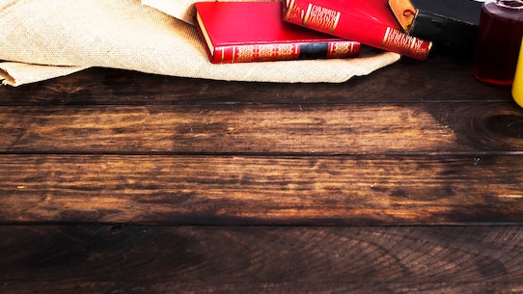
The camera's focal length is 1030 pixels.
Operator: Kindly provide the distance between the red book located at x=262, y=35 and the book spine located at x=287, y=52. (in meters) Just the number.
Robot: 0.03
